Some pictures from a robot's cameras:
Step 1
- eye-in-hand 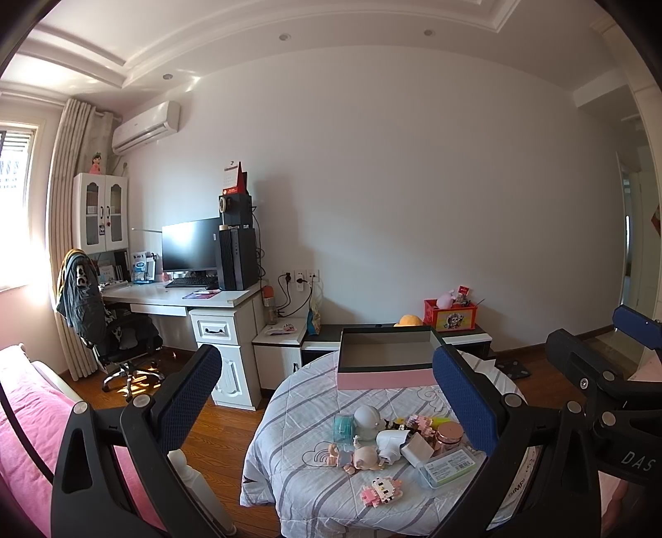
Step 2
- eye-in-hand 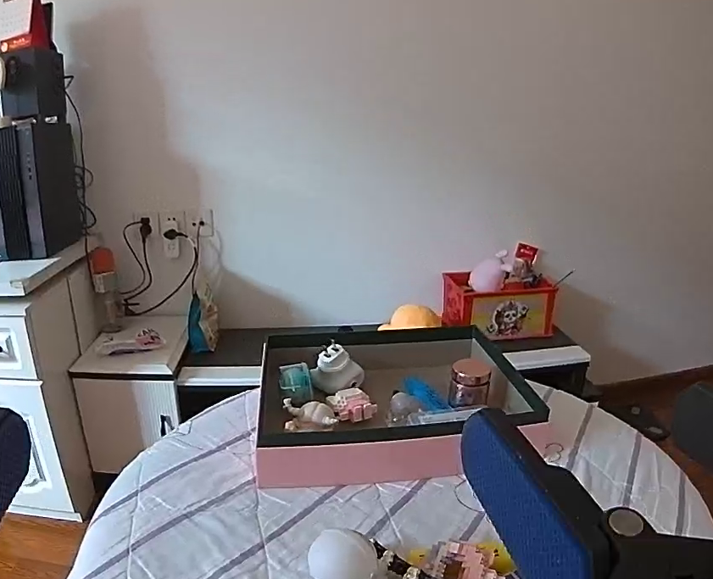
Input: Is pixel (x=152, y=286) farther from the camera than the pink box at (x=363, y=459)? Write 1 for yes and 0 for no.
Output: 1
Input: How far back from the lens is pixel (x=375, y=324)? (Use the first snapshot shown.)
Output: 1.76 m
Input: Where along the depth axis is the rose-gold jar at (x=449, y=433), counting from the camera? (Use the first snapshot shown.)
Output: 0.31 m
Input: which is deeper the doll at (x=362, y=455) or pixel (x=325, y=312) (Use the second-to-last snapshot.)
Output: pixel (x=325, y=312)
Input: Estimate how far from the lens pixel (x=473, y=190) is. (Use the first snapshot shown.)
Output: 1.55 m
